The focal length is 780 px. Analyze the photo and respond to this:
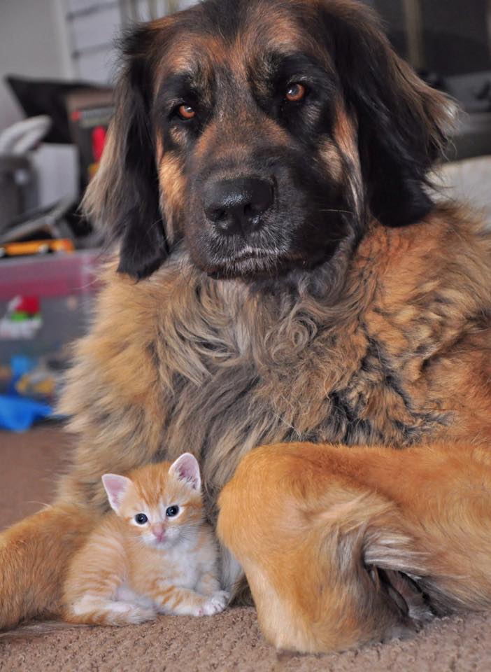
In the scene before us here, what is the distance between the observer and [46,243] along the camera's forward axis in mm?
3656

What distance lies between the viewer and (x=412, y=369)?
1.33 meters

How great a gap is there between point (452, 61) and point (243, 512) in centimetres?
417

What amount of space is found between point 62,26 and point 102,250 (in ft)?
14.9

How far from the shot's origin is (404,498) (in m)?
1.14

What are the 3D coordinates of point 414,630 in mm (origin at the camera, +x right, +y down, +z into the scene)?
(235, 410, 1084)

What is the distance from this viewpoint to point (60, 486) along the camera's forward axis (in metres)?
1.60

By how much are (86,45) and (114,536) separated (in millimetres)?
5086

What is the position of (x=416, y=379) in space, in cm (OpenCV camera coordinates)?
(29, 7, 132)

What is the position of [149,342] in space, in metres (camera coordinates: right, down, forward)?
(-0.19, 0.01, 1.55)

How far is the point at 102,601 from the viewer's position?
128 centimetres

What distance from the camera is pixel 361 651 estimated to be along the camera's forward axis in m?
1.05

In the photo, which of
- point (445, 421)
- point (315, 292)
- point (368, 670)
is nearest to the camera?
point (368, 670)

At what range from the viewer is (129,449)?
4.90 feet

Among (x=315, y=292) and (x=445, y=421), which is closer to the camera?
(x=445, y=421)

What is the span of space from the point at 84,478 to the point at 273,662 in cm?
62

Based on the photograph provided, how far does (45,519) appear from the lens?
1.45 meters

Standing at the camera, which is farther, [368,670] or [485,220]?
[485,220]

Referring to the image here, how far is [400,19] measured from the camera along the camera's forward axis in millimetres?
4719

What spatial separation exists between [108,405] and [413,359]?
602 millimetres

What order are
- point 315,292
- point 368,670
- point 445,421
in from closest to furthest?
point 368,670, point 445,421, point 315,292

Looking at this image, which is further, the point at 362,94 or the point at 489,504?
the point at 362,94

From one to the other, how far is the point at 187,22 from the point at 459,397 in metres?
0.91
